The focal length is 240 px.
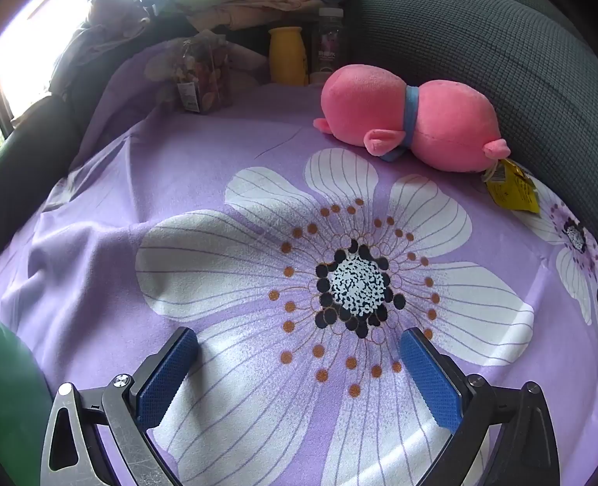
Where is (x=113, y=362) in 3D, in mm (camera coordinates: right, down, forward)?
(-104, 63, 91)

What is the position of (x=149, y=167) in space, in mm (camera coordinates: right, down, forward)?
(-149, -78, 199)

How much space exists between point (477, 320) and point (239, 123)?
0.286 m

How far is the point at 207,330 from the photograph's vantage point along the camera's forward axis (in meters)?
0.105

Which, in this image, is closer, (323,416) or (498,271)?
(323,416)

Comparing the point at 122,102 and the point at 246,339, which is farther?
the point at 122,102

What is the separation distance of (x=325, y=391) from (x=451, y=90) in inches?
8.96

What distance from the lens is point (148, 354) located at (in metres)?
0.096

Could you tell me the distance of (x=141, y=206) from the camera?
0.159 meters

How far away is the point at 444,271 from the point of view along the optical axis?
0.409 feet

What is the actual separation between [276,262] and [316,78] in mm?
357

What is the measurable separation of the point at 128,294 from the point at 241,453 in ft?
0.344

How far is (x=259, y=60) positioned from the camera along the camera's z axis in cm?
33.2

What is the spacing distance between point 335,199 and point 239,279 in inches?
2.97

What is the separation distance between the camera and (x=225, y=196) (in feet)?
0.549

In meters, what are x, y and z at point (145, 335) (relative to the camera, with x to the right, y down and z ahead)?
(-0.082, 0.048, 0.102)

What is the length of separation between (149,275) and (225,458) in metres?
0.102

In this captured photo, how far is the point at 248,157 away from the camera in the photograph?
0.654 ft

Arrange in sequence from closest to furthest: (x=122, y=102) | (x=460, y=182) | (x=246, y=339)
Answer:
(x=246, y=339) < (x=460, y=182) < (x=122, y=102)

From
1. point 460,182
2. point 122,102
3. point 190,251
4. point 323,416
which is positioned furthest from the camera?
point 122,102

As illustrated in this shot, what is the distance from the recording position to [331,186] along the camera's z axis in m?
0.169

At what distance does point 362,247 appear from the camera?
134 millimetres
